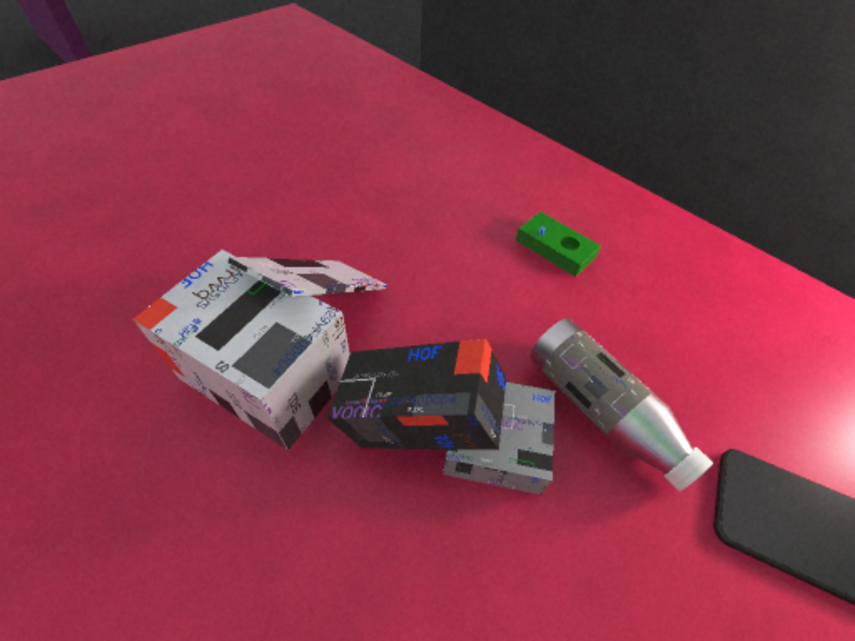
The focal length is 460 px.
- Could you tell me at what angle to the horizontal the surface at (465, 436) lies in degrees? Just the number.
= 90
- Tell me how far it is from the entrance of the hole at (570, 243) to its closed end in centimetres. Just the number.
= 0.9
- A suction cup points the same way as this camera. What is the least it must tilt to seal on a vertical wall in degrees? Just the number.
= 53
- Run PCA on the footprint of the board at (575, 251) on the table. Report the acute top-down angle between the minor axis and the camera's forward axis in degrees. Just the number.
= 43
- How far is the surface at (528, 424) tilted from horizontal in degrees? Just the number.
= 0
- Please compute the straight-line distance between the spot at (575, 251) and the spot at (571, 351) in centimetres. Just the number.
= 14.5
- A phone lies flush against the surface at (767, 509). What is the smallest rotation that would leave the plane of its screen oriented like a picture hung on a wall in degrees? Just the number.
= 90
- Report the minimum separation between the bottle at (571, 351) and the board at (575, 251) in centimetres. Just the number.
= 8.4
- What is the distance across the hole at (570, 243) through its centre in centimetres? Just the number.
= 2.0
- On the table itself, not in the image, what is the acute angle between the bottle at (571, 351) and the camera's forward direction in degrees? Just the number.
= 39
